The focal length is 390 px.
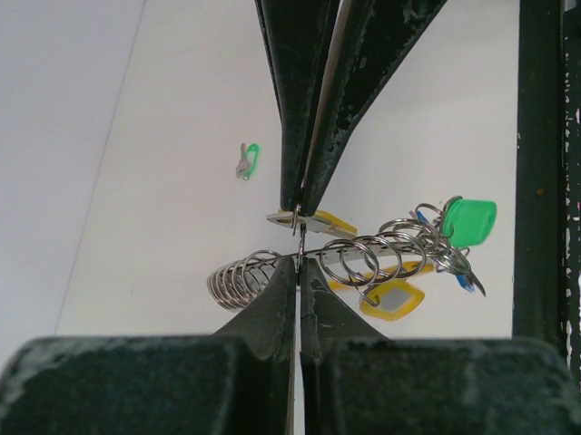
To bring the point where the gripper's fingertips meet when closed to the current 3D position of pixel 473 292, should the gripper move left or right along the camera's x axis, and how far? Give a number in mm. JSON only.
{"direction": "right", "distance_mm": 167}

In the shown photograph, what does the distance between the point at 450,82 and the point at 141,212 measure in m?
0.500

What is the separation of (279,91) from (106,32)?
2.683 feet

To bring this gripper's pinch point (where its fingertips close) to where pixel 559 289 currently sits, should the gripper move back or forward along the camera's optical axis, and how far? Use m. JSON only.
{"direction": "forward", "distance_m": 0.176}

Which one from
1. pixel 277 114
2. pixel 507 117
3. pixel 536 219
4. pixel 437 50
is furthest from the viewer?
pixel 277 114

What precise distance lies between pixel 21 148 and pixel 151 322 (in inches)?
14.15

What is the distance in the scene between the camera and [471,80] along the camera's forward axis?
415 millimetres

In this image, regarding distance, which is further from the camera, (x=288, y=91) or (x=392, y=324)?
(x=392, y=324)

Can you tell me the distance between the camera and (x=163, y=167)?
2.138 feet

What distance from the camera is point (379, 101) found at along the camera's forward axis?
468 millimetres

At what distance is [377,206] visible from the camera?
1.424ft

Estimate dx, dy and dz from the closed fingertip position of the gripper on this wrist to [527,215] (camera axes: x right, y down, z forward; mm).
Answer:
(219, -21, 207)

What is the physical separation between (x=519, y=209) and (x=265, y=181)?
0.995 feet

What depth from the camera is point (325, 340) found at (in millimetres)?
75

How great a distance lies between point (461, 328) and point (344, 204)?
7.17 inches

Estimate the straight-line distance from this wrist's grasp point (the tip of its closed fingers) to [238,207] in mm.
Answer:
402

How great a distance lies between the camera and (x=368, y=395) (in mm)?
31

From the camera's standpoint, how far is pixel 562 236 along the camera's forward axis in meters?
0.333

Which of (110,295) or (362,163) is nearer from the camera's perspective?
(362,163)

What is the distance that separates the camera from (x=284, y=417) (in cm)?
6.2

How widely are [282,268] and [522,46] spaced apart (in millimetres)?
414

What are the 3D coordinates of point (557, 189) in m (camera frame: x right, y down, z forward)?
(0.247, -0.026, 0.350)

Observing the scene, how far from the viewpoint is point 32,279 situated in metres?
0.661

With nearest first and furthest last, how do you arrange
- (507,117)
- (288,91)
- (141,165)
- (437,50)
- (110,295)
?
(288,91), (507,117), (437,50), (110,295), (141,165)

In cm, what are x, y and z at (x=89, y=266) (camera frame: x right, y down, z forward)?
(-34.8, 8.6, 68.8)

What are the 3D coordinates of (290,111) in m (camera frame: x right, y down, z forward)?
(0.000, -0.028, 0.105)

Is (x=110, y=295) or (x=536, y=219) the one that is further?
(x=110, y=295)
